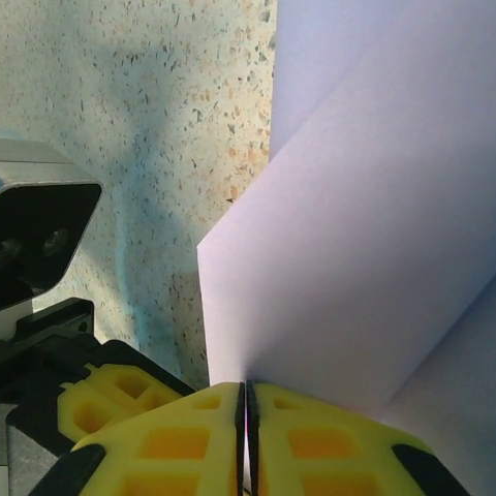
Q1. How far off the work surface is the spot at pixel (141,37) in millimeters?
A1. It's 0 millimeters up.

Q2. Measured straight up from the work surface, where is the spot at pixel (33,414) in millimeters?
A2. It's 59 millimeters up.

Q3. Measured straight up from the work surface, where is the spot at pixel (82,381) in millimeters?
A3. It's 43 millimeters up.

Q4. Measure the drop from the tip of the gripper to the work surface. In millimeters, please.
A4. The drop is 22 millimeters.

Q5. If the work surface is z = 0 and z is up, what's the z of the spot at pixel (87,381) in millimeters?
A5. It's 42 millimeters up.

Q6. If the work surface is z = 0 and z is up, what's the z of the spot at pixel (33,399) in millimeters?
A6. Its height is 58 millimeters.

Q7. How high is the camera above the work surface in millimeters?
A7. It's 75 millimeters up.

